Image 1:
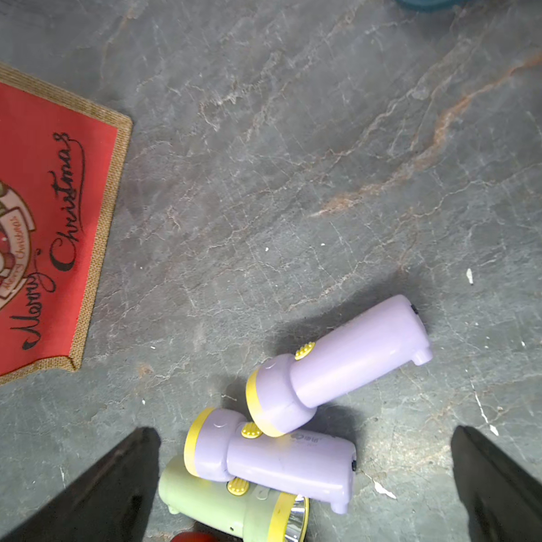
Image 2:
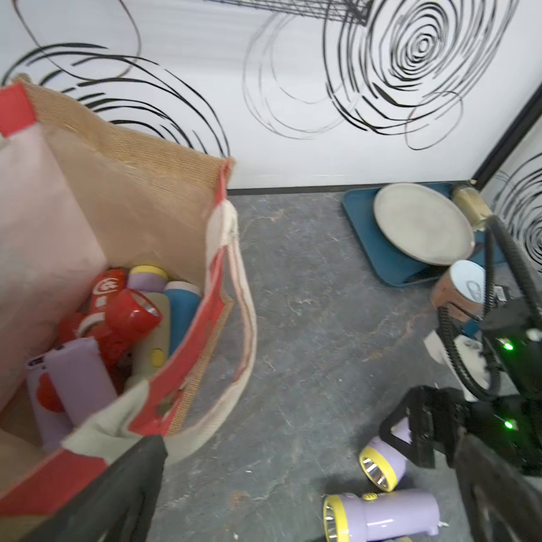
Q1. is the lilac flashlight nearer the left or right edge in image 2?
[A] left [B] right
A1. [B]

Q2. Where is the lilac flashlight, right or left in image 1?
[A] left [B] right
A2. [B]

